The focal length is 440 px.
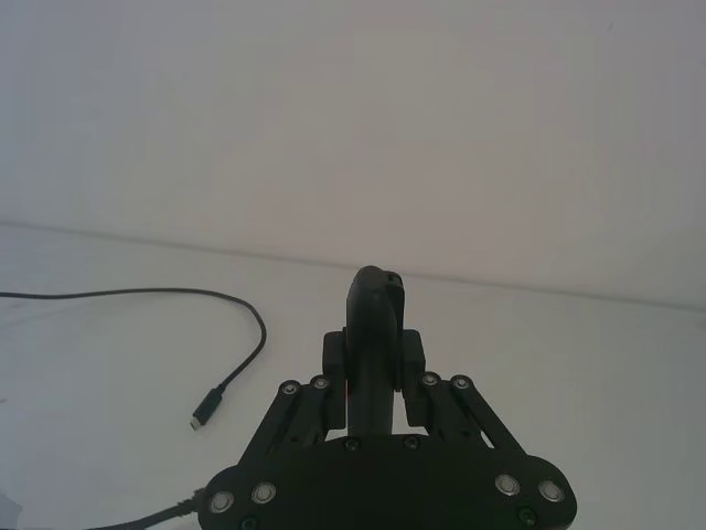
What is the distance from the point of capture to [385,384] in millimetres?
156

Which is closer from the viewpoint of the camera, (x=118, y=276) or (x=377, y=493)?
(x=377, y=493)

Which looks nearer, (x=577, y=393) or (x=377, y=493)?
(x=377, y=493)

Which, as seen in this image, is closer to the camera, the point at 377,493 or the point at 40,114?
the point at 377,493

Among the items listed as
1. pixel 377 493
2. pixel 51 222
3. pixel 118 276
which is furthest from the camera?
pixel 51 222

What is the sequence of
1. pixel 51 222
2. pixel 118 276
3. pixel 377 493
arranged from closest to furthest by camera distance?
pixel 377 493 < pixel 118 276 < pixel 51 222

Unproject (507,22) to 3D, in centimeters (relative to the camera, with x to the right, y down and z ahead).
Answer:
(13.5, -21.3, 37.8)

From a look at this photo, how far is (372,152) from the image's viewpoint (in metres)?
0.47

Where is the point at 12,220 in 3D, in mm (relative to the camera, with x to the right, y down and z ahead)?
(-475, -62, 595)

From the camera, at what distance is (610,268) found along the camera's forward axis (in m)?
0.48

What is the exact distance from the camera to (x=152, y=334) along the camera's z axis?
38.8cm

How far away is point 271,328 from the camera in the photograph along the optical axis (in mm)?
402

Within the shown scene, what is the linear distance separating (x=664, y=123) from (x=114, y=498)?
530 millimetres

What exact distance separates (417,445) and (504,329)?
1.053 ft

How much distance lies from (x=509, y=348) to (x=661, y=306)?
0.20 metres

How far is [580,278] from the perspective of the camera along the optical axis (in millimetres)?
487

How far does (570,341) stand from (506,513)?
342mm

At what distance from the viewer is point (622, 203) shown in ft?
1.46

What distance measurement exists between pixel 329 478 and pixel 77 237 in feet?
1.84

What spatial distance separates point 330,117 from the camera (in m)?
0.45

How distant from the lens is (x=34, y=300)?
0.42 meters

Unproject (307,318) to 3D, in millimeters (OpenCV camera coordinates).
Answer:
(-46, 51, 416)

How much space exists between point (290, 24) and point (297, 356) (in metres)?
0.31
